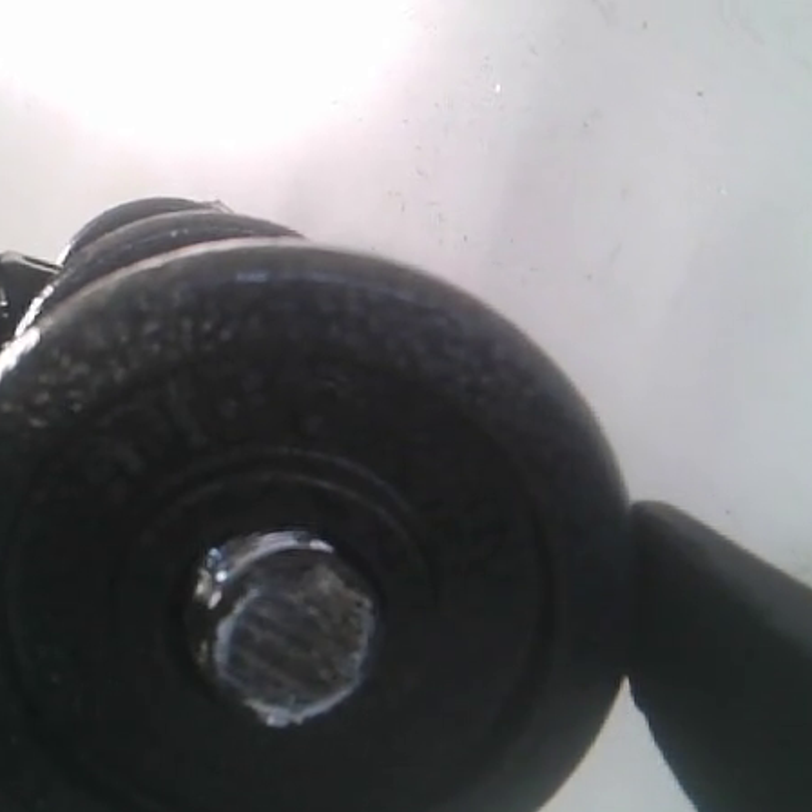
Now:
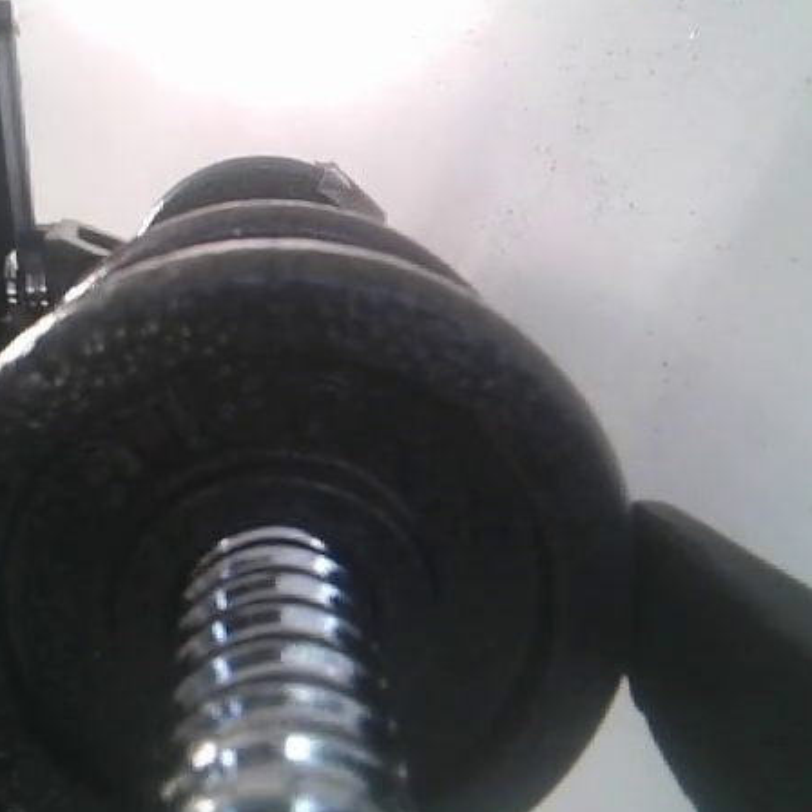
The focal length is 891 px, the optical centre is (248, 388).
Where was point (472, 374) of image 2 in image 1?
moved
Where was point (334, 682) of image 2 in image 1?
moved
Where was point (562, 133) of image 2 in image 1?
[407, 177]
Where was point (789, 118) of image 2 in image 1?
[575, 157]
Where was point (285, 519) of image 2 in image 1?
moved
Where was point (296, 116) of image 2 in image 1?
[194, 171]
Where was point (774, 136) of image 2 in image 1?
[565, 173]
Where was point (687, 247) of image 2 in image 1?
[509, 271]
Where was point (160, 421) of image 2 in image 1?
moved
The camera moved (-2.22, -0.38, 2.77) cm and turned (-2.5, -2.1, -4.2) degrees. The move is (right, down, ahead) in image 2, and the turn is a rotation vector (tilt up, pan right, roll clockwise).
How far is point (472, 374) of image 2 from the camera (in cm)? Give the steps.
In image 1: it moved, so can't triangulate
Estimated depth ≈ 8.8 cm
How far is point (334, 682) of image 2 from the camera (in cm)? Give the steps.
In image 1: it moved, so can't triangulate
Estimated depth ≈ 7.5 cm
